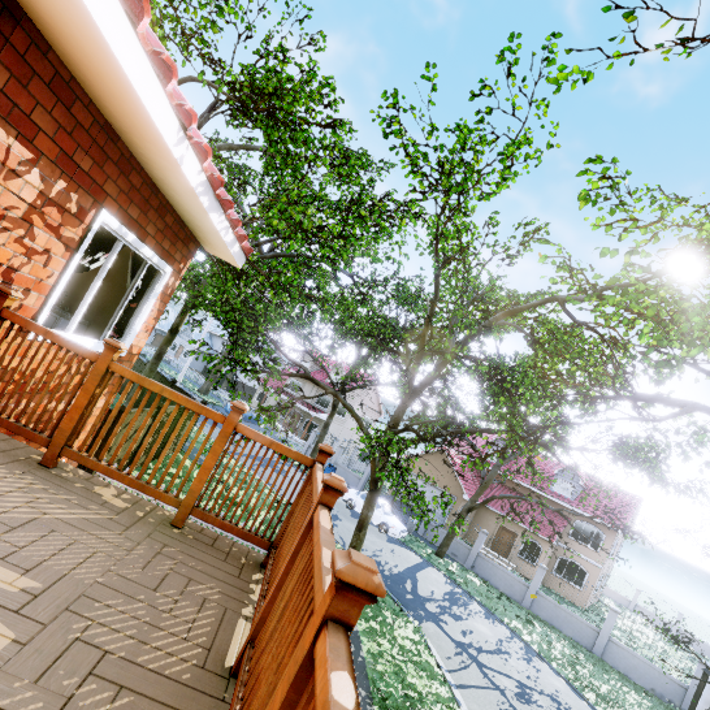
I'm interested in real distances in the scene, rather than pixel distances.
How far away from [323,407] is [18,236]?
39.7 meters

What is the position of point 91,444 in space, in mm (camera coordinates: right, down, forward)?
(-7088, 2431, 11158)

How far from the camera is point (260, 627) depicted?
2.05 m

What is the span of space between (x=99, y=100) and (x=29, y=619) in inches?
138

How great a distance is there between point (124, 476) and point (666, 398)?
10.3m

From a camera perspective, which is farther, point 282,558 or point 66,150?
point 66,150

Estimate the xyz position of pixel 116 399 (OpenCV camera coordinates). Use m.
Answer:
(-13.09, 2.53, 22.85)

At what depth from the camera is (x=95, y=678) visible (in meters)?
1.66

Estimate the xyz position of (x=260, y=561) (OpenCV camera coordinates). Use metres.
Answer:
(-0.79, 1.73, 3.40)

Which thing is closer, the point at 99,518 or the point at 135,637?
the point at 135,637

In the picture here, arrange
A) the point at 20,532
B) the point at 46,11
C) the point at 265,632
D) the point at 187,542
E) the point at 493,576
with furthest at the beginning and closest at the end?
1. the point at 493,576
2. the point at 187,542
3. the point at 46,11
4. the point at 20,532
5. the point at 265,632

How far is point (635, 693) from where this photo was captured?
17146mm

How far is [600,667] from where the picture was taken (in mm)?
18400

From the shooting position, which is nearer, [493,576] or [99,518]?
[99,518]

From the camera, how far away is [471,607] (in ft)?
59.5

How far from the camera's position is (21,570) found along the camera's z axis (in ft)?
6.72

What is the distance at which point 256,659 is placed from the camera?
5.71 ft

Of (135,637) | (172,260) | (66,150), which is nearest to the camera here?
(135,637)

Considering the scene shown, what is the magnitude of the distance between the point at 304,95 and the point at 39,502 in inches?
421

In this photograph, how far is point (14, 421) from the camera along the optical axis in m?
3.24

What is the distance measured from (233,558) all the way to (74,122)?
3.61 metres

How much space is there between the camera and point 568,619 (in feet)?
69.6

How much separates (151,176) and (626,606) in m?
53.0
